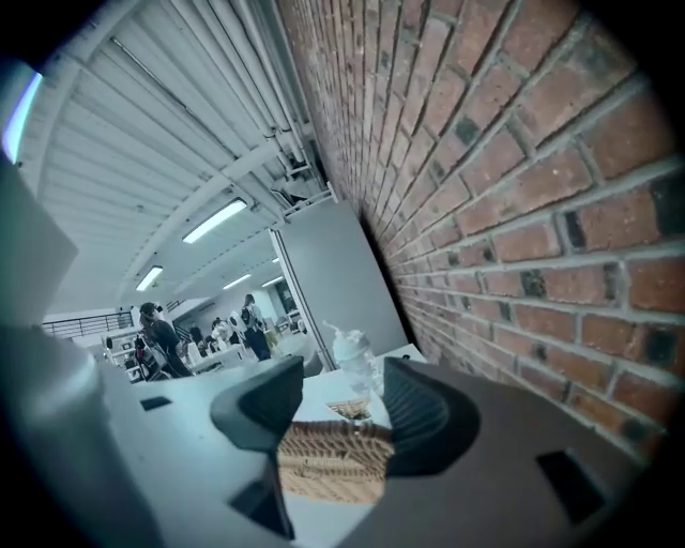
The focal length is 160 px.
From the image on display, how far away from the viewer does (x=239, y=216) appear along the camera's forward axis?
2702 mm

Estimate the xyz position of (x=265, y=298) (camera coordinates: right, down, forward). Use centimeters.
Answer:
(-214.6, 61.1, 421.4)

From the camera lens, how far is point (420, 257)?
51.3cm

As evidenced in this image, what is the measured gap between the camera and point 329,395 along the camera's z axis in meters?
0.405

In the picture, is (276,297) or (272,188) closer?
(272,188)

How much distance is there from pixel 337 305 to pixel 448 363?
2.103 ft

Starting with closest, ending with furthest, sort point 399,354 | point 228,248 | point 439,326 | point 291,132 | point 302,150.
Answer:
point 399,354
point 439,326
point 291,132
point 302,150
point 228,248

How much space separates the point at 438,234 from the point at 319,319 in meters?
0.786

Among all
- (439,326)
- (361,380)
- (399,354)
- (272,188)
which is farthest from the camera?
(272,188)

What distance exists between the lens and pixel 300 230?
3.176 feet

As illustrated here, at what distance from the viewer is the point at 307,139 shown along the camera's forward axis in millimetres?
1545

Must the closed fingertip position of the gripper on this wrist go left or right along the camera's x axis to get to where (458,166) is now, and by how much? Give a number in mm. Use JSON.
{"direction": "right", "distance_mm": 198}

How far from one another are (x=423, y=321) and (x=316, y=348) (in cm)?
63.5

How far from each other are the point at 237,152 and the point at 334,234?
72.51 inches

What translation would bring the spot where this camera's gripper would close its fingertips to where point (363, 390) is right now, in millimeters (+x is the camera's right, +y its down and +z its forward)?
(57, 233, 248)

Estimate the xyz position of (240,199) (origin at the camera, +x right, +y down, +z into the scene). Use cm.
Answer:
(-136.0, -101.0, 180.8)

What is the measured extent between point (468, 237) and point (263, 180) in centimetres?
279.4

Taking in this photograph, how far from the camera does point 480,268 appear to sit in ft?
0.842

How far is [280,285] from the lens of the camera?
13.865 feet

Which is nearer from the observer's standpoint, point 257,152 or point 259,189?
point 257,152

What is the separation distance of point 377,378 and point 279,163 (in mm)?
2683

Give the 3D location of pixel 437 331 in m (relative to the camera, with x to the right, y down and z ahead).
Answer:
(0.384, 0.226, 0.591)

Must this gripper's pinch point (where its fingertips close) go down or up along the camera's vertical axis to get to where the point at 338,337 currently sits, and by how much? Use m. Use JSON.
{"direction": "down", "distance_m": 0.103}

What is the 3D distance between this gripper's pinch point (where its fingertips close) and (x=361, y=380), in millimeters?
325

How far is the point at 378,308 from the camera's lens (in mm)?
932

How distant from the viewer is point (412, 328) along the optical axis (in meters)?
1.000

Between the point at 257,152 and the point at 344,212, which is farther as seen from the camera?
the point at 257,152
